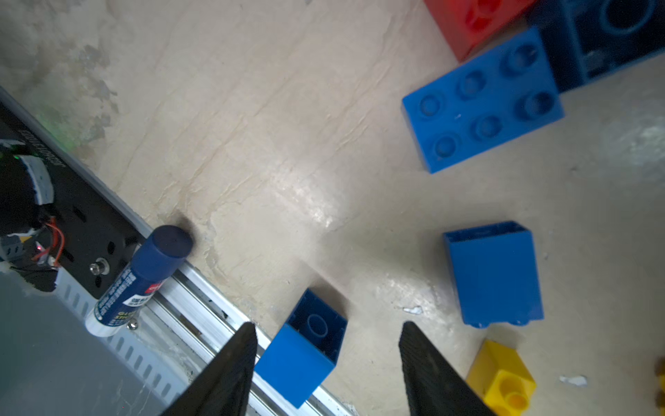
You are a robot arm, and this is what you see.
In a horizontally flipped copy of this image, which side of the small blue plastic brick seen at column 495, row 100 would the blue lego seen at column 296, row 363 be on, left or right? Answer: right
Which would survive longer if the image were gradually cropped from the right: the small blue plastic brick seen at column 495, row 100 or the blue lego seen at column 296, row 363? Answer: the blue lego
If the picture were flipped upside down, would the small blue plastic brick seen at column 495, row 100 be below the blue lego seen at column 296, row 363? Answer: yes
